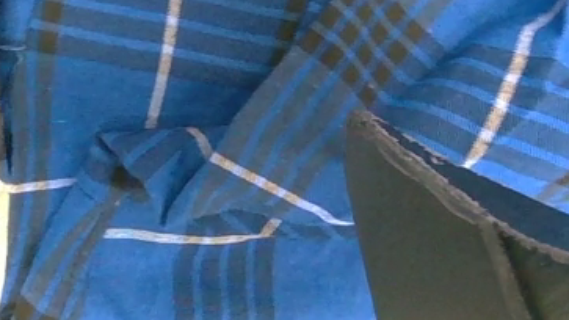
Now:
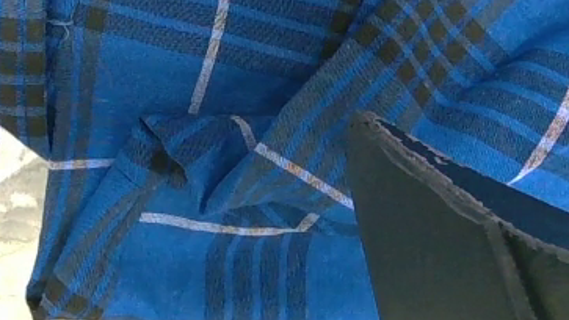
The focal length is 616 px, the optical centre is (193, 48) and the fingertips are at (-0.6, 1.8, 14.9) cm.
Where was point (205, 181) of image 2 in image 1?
[165, 193]
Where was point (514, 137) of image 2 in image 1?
[456, 130]
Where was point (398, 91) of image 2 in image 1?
[344, 94]
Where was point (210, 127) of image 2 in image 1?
[167, 140]
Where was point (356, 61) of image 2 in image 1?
[302, 68]
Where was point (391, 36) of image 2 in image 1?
[333, 42]
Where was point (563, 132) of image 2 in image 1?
[502, 123]
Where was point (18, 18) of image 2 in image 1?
out of view
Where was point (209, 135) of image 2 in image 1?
[166, 148]
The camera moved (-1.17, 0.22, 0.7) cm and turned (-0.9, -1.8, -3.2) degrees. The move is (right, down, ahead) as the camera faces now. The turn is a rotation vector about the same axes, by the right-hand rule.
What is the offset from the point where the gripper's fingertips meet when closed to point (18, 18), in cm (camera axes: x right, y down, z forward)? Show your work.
In image 1: out of view, so can't triangulate
Depth: about 18.3 cm
Right of the camera = (x - centre x) * depth / focal length = (18 - 193) * 18.3 / 616 = -5.2 cm
Down from the camera = (y - centre y) * depth / focal length = (18 - 48) * 18.3 / 616 = -0.9 cm
Offset = (right, down, depth) - fingertips = (-5.2, -0.9, 18.3) - (-0.6, 1.8, 14.9) = (-4.6, -2.7, 3.4) cm
Is that point where the fingertips would close? no
